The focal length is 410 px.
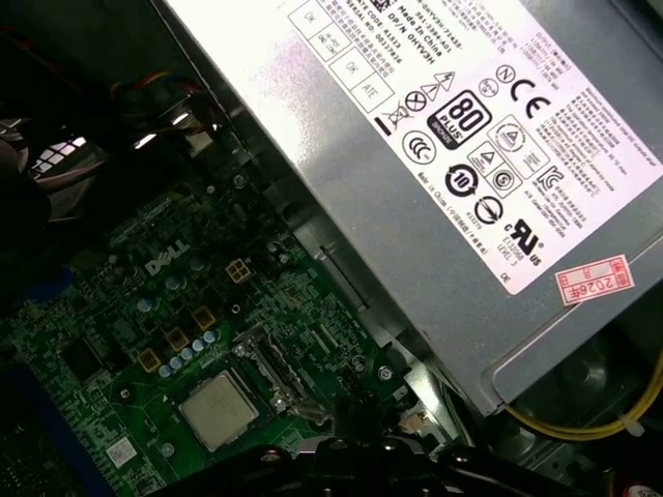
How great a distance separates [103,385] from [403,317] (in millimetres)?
201

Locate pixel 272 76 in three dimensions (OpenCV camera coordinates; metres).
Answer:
(-0.012, -0.038, 0.088)

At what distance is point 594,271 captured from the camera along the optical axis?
0.083 metres

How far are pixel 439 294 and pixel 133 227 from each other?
0.649ft

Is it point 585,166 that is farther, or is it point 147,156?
point 147,156

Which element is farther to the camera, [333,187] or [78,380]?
[78,380]

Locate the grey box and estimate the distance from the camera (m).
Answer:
(436, 176), 0.085 m

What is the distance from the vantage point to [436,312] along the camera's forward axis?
0.272 feet

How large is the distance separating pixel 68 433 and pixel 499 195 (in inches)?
9.58

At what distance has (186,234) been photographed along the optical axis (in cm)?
22.8

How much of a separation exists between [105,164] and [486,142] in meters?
0.134

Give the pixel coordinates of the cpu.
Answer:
[218, 410]

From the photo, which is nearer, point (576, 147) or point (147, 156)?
point (576, 147)

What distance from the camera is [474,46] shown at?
87 mm

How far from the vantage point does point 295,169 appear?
0.283 ft

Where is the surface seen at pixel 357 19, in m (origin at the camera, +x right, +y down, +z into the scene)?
(0.006, -0.051, 0.088)

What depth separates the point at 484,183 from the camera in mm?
85

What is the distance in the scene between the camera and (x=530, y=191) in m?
0.085

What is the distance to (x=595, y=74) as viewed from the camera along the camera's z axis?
8.7 cm
